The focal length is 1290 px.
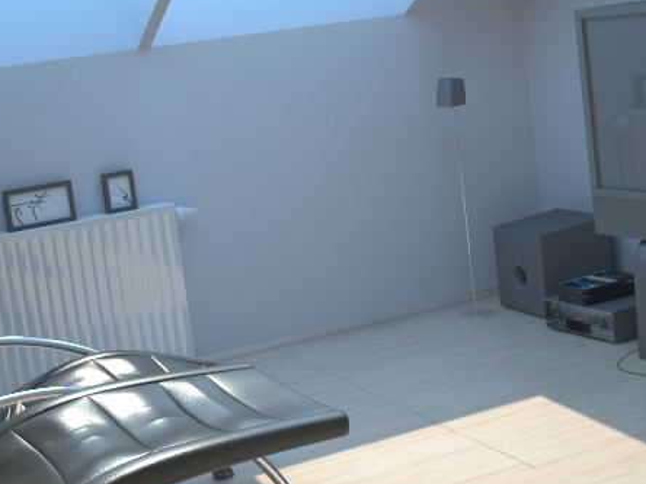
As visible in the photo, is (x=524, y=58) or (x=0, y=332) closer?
(x=0, y=332)

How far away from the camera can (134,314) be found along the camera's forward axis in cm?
578

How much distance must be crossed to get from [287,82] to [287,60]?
10cm

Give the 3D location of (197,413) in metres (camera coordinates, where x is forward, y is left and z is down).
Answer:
(3.08, 0.30, 0.41)

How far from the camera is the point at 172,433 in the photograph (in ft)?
9.44

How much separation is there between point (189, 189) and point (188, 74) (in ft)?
1.74

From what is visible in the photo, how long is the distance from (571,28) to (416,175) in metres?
1.04

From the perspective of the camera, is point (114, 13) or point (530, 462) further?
point (114, 13)

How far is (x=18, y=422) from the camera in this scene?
3.17 meters

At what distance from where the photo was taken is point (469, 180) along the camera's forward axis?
6.60 meters

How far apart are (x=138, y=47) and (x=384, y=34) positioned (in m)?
1.26

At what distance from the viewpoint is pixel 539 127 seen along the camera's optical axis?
263 inches

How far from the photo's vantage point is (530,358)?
555cm

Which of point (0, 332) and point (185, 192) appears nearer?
point (0, 332)

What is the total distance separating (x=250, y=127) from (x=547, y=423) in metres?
2.13

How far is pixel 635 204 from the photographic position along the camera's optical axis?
526 centimetres

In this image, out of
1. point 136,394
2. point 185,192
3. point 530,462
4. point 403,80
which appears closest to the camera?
point 136,394

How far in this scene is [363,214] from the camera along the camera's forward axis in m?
6.36

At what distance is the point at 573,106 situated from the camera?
638 centimetres

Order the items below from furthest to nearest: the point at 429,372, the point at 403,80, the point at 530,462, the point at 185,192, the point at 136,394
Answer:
the point at 403,80 → the point at 185,192 → the point at 429,372 → the point at 530,462 → the point at 136,394

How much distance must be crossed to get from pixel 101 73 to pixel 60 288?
3.19 ft

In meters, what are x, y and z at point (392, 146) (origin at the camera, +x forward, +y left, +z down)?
(6.39, -0.34, -0.48)

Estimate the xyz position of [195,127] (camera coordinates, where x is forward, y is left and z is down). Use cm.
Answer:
(593, 59, -53)
